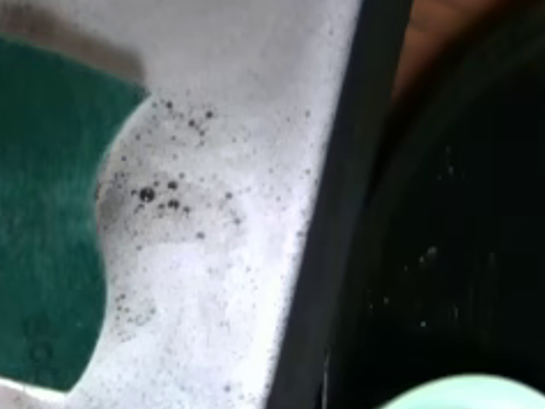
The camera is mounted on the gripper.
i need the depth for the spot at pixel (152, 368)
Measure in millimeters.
around 285 millimeters
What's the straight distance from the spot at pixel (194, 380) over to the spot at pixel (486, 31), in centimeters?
around 19.4 centimeters
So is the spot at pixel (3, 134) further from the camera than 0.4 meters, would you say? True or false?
false
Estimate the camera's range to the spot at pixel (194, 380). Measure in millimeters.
around 292 millimeters
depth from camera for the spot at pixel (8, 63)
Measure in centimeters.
around 24.8 centimeters
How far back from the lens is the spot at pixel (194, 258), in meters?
around 0.292 meters
